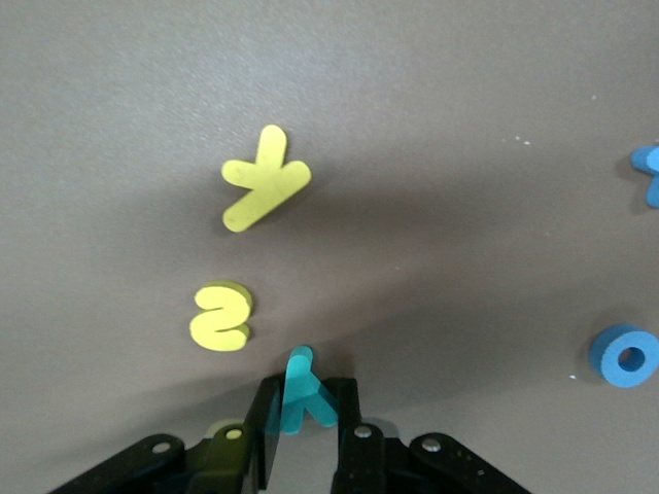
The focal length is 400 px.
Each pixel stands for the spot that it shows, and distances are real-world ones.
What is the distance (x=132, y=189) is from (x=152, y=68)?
41 millimetres

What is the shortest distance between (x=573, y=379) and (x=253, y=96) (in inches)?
6.70

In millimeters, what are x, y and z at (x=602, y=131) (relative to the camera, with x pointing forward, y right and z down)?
(144, 99, -44)

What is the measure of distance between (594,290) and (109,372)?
19.4 centimetres

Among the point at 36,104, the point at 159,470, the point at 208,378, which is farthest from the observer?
the point at 208,378

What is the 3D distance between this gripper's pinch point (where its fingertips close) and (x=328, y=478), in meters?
0.037

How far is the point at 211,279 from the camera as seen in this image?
0.147 metres

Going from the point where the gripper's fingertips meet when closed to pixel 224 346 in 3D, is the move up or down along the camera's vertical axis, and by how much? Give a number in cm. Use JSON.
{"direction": "up", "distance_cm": 2.7}

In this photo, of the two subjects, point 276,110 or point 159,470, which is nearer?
point 159,470

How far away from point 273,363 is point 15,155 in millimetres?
115

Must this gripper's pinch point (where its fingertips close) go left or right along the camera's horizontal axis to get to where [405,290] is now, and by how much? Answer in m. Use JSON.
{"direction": "right", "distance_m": 0.038}

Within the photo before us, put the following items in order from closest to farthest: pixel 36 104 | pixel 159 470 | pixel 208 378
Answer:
1. pixel 159 470
2. pixel 36 104
3. pixel 208 378

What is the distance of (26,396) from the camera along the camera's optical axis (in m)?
0.153

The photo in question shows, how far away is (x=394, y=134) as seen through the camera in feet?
0.457

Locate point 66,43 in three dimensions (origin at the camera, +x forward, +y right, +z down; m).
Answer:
(0.126, -0.085, -0.066)

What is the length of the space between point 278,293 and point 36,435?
113 millimetres

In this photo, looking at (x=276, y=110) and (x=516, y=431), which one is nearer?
(x=276, y=110)

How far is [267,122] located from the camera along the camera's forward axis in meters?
0.136

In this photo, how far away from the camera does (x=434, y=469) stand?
0.100m

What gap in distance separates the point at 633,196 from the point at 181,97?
169 millimetres

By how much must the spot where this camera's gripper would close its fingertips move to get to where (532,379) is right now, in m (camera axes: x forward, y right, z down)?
(0.002, 0.094, -0.009)

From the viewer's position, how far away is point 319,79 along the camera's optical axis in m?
0.133

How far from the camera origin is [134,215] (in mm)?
140

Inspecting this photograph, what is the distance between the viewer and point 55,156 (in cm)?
13.3

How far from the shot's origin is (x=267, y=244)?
14.5 centimetres

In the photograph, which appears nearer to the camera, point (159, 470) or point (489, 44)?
point (159, 470)

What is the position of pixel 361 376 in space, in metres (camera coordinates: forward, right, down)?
(0.161, 0.012, 0.050)
